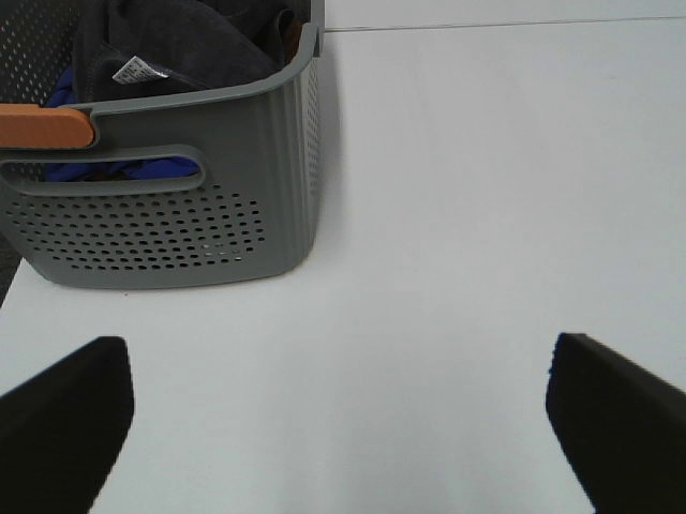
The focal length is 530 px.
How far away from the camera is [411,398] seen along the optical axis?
0.37 meters

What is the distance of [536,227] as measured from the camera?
1.546 feet

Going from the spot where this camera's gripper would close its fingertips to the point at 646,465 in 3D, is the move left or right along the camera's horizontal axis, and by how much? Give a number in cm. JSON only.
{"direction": "right", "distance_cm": 5.1}

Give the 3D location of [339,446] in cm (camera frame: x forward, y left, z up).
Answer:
(35.3, 0.1, -14.1)

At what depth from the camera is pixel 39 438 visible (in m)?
0.09

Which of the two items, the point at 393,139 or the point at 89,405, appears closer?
the point at 89,405

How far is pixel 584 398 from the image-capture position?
0.11m

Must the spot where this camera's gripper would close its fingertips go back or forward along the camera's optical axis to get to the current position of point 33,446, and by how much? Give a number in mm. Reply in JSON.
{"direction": "back", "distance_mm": 37}

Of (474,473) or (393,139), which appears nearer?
(474,473)

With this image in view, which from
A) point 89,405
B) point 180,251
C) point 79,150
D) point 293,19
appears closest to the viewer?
point 89,405

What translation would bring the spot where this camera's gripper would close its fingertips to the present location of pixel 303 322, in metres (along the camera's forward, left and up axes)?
(0.292, 0.029, -0.038)

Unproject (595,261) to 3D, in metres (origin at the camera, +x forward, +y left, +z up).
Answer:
(0.446, -0.213, -0.024)

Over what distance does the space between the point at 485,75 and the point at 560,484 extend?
450 mm

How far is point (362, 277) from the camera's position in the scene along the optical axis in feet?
1.44

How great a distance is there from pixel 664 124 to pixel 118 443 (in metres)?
0.61

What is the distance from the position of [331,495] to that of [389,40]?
0.54 meters

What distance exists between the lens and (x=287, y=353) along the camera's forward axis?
39.7 cm

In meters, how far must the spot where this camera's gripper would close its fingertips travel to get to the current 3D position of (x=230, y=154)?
0.23

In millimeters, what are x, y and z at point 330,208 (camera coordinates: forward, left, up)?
(491, 10, 24)

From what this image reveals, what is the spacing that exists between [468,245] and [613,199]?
14.9 centimetres

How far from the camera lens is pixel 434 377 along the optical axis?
38.2cm

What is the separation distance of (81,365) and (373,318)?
0.33 meters

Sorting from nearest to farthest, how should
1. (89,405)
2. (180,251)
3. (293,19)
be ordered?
(89,405)
(180,251)
(293,19)

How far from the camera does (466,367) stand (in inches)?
15.22

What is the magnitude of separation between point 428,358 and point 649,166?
310 mm

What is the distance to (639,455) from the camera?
0.297ft

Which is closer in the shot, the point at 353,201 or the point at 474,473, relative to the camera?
the point at 474,473
